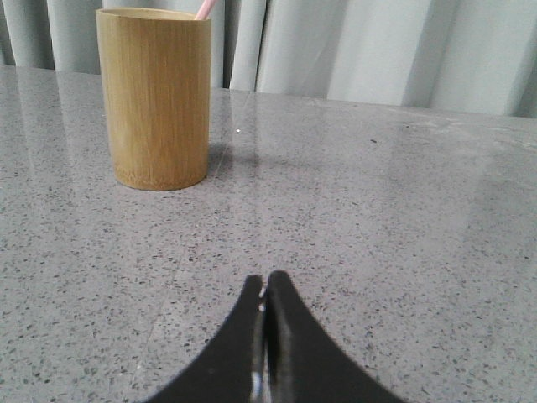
Operator: How far do the arm's fingertips sit from the bamboo holder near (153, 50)? Use centimeters. Number only.
Robot: 21.9
